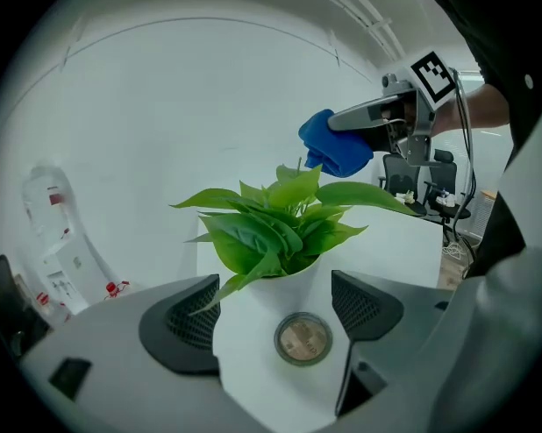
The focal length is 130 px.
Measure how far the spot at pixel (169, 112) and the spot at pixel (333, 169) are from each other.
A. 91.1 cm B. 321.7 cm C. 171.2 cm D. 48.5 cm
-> A
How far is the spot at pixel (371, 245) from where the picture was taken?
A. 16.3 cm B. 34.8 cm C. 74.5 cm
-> B
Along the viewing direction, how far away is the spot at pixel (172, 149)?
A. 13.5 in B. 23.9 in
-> B
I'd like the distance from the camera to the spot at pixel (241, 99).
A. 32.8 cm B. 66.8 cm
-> B
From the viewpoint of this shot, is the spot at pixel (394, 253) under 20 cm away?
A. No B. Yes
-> A
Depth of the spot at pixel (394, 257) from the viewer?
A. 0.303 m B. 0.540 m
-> A
